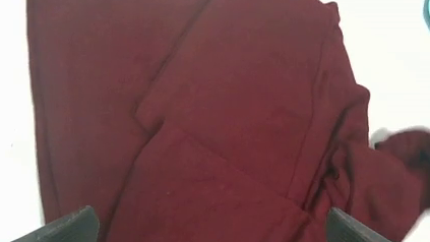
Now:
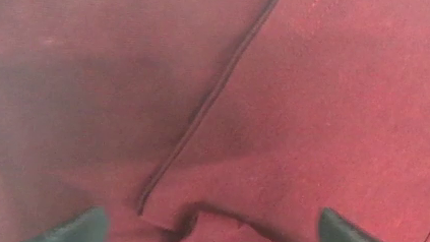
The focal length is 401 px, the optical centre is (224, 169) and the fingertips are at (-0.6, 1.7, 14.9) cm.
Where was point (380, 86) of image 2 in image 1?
[249, 69]
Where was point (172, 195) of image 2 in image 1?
[150, 110]
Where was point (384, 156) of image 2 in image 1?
[257, 108]
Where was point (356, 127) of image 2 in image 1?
[240, 90]
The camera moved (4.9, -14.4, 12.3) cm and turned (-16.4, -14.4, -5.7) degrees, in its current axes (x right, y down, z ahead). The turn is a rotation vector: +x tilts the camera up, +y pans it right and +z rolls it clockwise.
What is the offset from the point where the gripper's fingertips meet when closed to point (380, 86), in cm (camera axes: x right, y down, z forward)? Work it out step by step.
Same point in image 1: (249, 69)
Lens distortion: small
Without the rotation = (249, 69) rotated by (16.4, 14.4, 5.7) degrees = (383, -68)
Shift in y = -68 - 86 = -154 px
Pixels from centre = -68 - 169 = -237 px
Depth = (focal length × move down - pixels from centre × move ahead) / shift = (401 × (-14.4) - (-237) × 12.3) / (-154) = (-5774.4 - (-2915.1)) / (-154) = -2859.3 / (-154) = 18.6 cm
Right of the camera = (x - centre x) × depth / focal length = (380 - 224) × 18.6 / 401 = 7.2 cm
Down from the camera = (y - centre y) × depth / focal length = (86 - 169) × 18.6 / 401 = -3.8 cm
Offset = (right, down, depth) - fingertips = (7.2, -3.8, 18.6) - (-0.6, 1.7, 14.9) = (7.8, -5.5, 3.7) cm
Between the fingers? no
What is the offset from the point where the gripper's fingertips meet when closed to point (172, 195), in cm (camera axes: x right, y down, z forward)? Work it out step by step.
Same point in image 1: (150, 110)
Lens distortion: small
Without the rotation = (150, 110) rotated by (16.4, 14.4, 5.7) degrees = (263, -17)
Shift in y = -17 - 195 = -212 px
Pixels from centre = -17 - 169 = -186 px
Depth = (focal length × move down - pixels from centre × move ahead) / shift = (401 × (-14.4) - (-186) × 12.3) / (-212) = (-5774.4 - (-2287.8)) / (-212) = -3486.6 / (-212) = 16.4 cm
Right of the camera = (x - centre x) × depth / focal length = (172 - 224) × 16.4 / 401 = -2.1 cm
Down from the camera = (y - centre y) × depth / focal length = (195 - 169) × 16.4 / 401 = 1.1 cm
Offset = (right, down, depth) - fingertips = (-2.1, 1.1, 16.4) - (-0.6, 1.7, 14.9) = (-1.5, -0.6, 1.5) cm
Between the fingers? maybe
